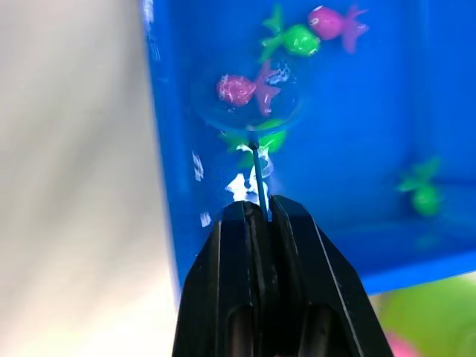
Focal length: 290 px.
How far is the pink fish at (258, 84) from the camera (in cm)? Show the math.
Physical size ≈ 3.3 cm
Edge pixels: (226, 74), (279, 92)
Apparent size = √((279 - 226)² + (92 - 74)²) = 56 px
Distance from the camera = focal length · physical size / apparent size = 290 · 3.3 / 56 = 17.1 cm
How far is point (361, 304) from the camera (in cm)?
5.7
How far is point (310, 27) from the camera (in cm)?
17.8
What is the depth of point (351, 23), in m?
0.18
